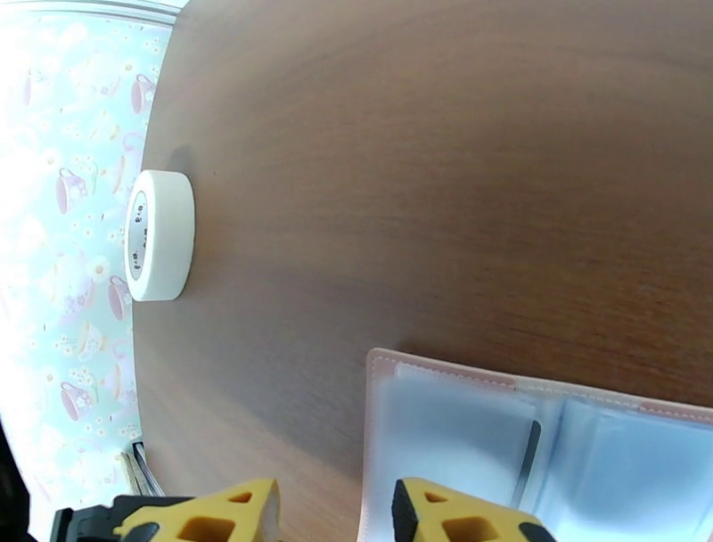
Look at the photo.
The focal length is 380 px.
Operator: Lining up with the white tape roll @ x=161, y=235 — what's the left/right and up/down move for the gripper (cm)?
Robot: left by 14.5 cm, up by 0.7 cm
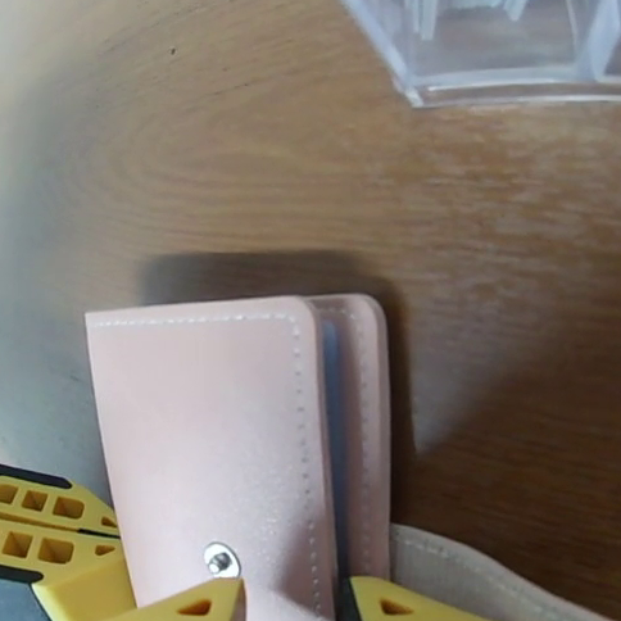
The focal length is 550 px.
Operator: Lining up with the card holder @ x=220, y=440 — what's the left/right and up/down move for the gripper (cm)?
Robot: left by 1.9 cm, up by 2.1 cm
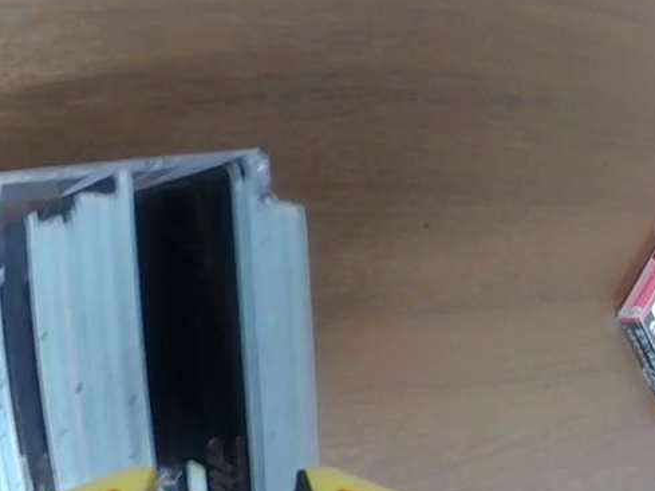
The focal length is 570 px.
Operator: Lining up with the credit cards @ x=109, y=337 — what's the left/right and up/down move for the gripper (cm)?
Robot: left by 3.3 cm, up by 0.1 cm
